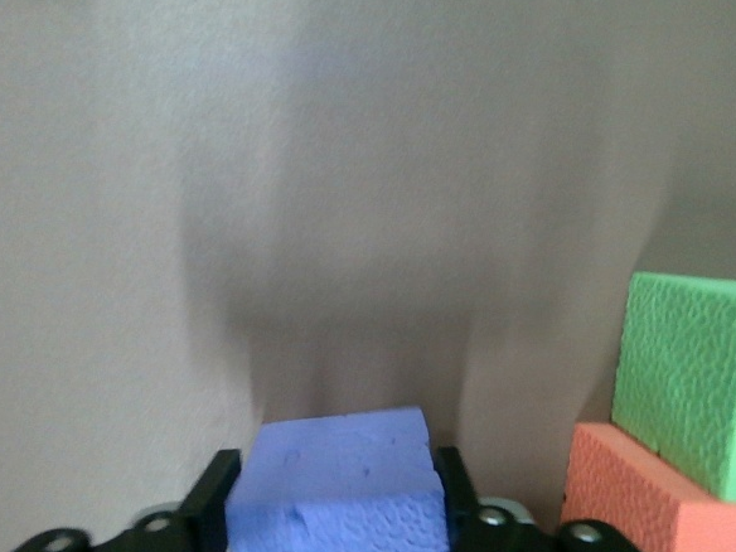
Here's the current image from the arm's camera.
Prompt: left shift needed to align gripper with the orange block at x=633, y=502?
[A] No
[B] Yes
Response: A

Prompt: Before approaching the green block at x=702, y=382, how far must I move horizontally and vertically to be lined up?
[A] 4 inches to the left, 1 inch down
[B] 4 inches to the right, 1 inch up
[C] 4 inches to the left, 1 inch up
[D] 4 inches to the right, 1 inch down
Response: B

